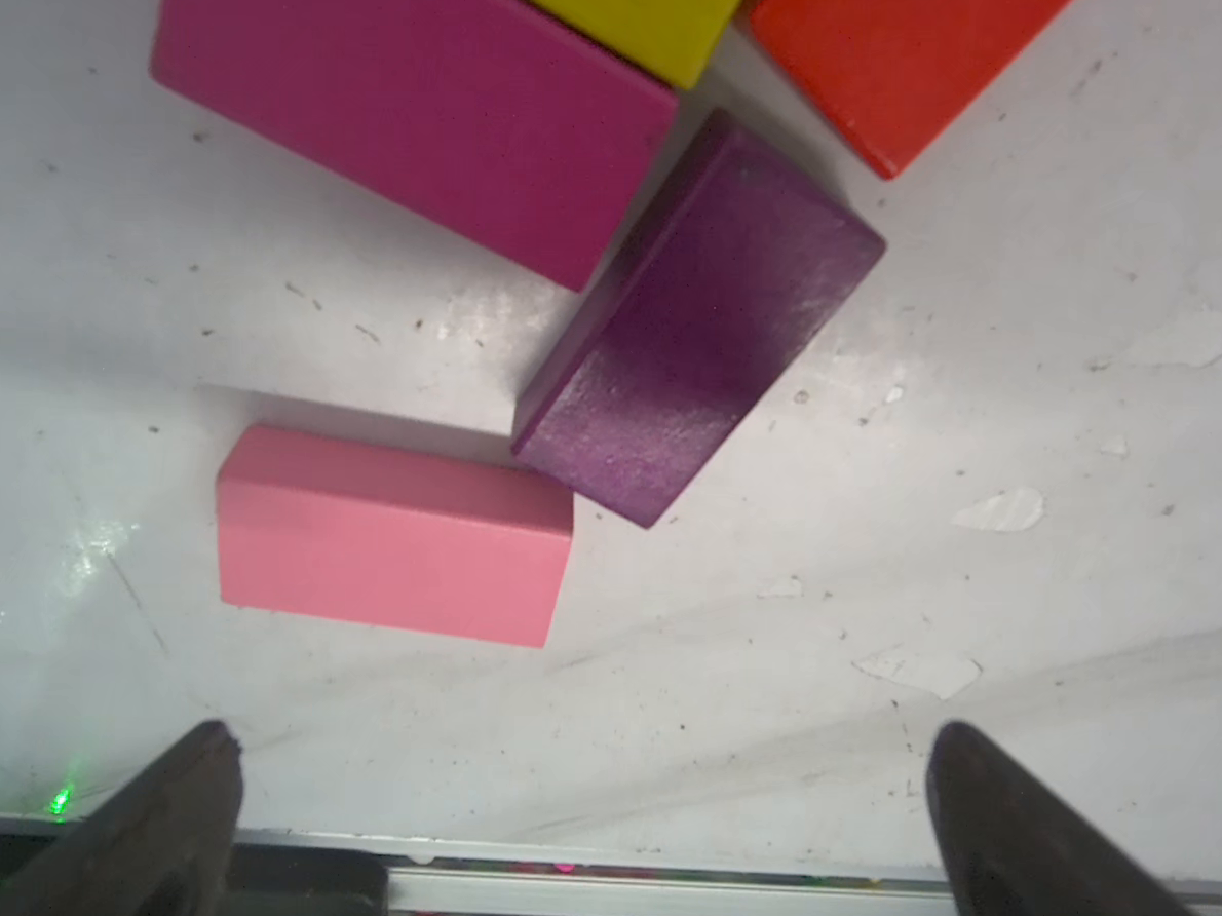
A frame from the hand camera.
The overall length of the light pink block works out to 2 inches.
